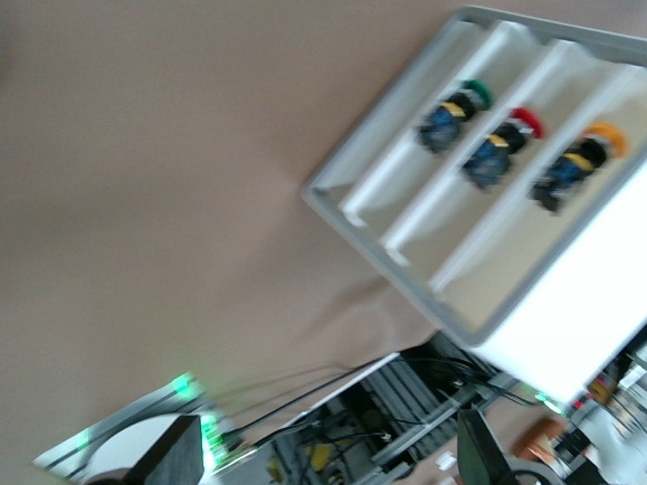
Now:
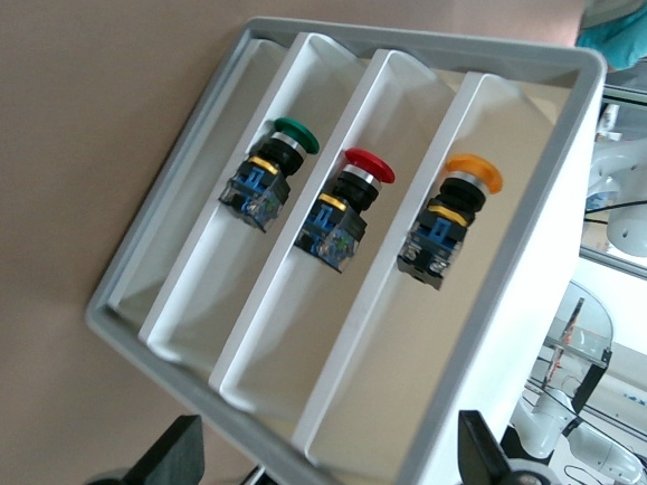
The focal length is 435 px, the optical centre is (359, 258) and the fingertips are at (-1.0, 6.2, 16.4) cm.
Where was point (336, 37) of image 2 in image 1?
[525, 26]
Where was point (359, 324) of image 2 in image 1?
[490, 222]
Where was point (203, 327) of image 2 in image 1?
[377, 215]
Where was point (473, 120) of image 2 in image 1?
[618, 100]
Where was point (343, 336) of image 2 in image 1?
[478, 228]
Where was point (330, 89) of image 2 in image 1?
[509, 66]
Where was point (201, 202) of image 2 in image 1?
[398, 127]
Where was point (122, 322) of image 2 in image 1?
[325, 198]
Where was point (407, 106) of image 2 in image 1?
[568, 83]
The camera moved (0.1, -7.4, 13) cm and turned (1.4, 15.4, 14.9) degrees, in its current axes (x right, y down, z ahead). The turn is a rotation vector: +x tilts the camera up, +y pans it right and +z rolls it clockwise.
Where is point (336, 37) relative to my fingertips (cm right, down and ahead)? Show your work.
Match in image 1: (525, 26)
Lens distortion: small
Without the rotation = (525, 26) rotated by (-1.4, -15.4, -14.9) degrees = (342, 31)
Shift in x = 342 − 336 = 6 px, too small to triangulate
Estimated depth ≈ 31.0 cm
Right of the camera ≈ -1.7 cm
Down from the camera ≈ -15.9 cm
From the fingertips = (right, down, depth) − fingertips = (-1.7, -15.9, 31.0) − (-1.0, 6.2, 16.4) = (-0.7, -22.1, 14.6) cm
Is that point where the fingertips would close? no
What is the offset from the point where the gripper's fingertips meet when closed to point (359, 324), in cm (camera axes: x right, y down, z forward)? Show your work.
Match in image 1: (490, 222)
Lens distortion: small
Without the rotation = (490, 222) rotated by (-1.4, -15.4, -14.9) degrees = (359, 218)
Shift in y = 218 − 324 = -106 px
Pixels from centre = 218 − 258 = -40 px
Depth = (focal length × move down − pixels from centre × move ahead) / shift = (435 × (-7.4) − (-40) × 13) / (-106) = (-3219 − (-520)) / (-106) = -2699 / (-106) = 25.5 cm
Right of the camera = (x − centre x) × depth / focal length = (359 − 359) × 25.5 / 435 = 0.0 cm
Down from the camera = (y − centre y) × depth / focal length = (324 − 258) × 25.5 / 435 = 3.9 cm
From the fingertips = (right, down, depth) − fingertips = (0.0, 3.9, 25.5) − (-1.0, 6.2, 16.4) = (1.0, -2.3, 9.1) cm
Is that point where the fingertips would close? no
